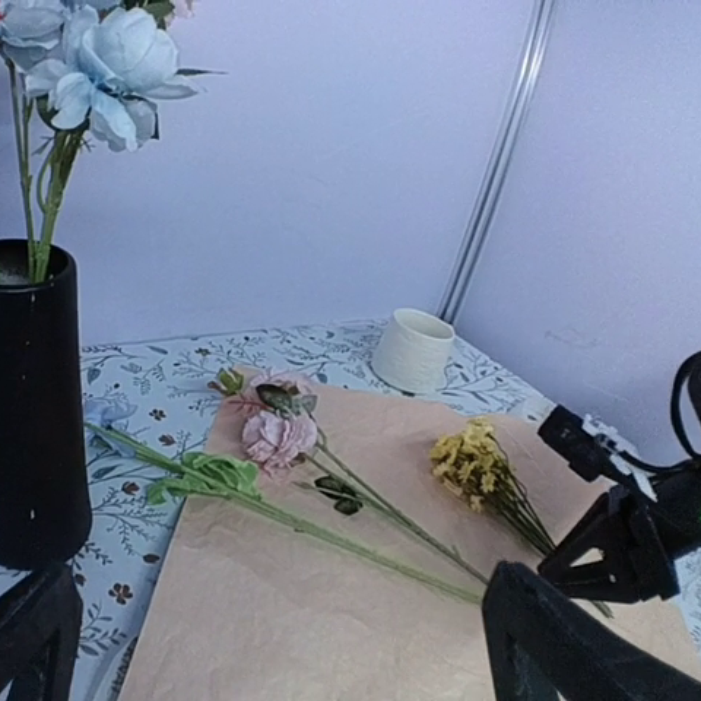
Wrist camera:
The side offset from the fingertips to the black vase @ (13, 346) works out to 13 centimeters to the left.
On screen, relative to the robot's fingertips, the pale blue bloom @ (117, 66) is higher.
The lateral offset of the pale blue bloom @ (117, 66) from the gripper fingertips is 7 centimeters to the left.
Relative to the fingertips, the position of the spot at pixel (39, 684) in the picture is lower.
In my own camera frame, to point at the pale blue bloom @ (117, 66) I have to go up.
